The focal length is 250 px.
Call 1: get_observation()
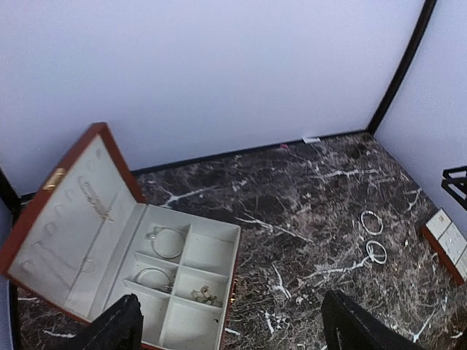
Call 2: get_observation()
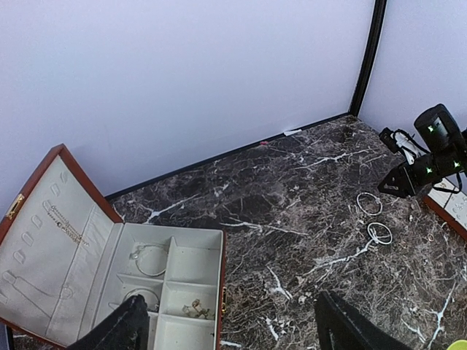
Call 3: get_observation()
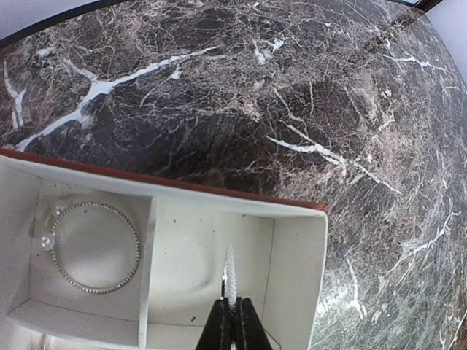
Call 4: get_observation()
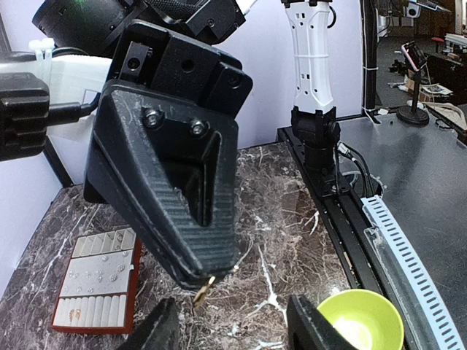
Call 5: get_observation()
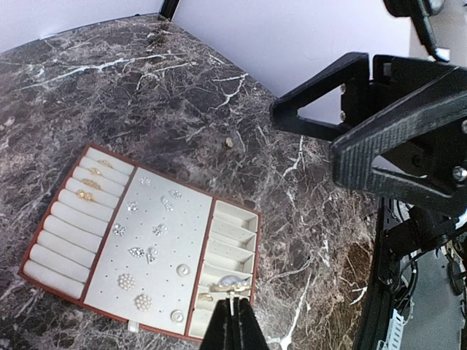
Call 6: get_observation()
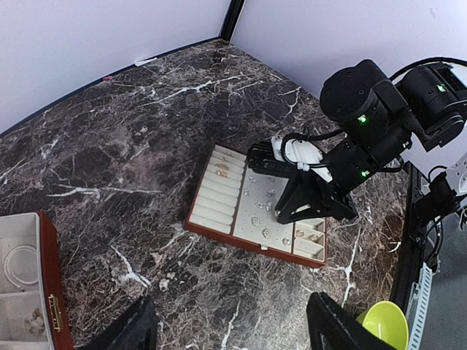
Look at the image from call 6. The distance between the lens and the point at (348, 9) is 51.3 cm.
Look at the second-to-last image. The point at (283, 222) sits 33.2 cm from the camera.
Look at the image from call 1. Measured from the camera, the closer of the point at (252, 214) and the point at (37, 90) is the point at (37, 90).
